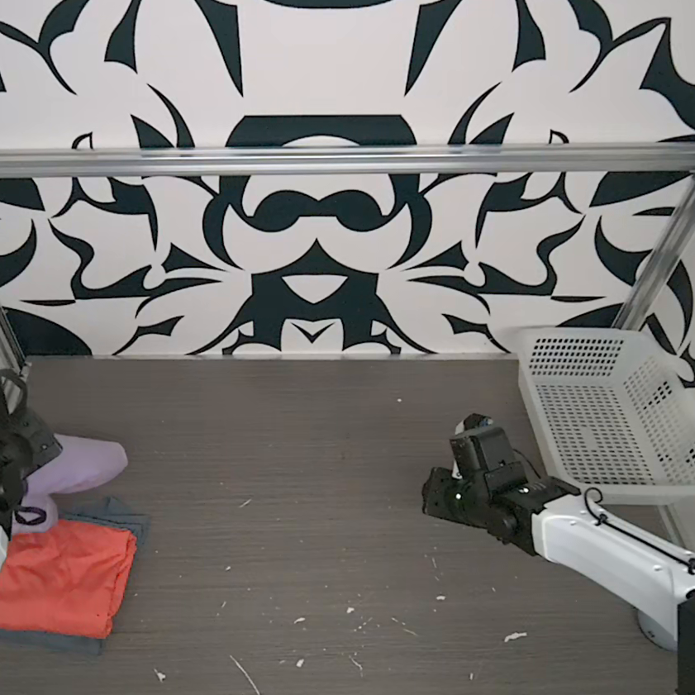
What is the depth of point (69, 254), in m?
1.102
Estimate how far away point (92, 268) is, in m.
1.124
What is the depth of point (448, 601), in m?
0.919
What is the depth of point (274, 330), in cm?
123.0
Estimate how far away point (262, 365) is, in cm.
125.3
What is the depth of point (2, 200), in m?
1.020
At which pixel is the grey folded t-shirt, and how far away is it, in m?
(124, 514), 1.006 m
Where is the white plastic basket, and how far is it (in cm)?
(613, 419), 113.9 cm
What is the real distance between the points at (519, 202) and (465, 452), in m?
0.528
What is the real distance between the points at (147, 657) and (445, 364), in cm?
76.7
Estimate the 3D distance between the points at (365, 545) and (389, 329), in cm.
46.6
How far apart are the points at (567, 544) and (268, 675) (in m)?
0.452
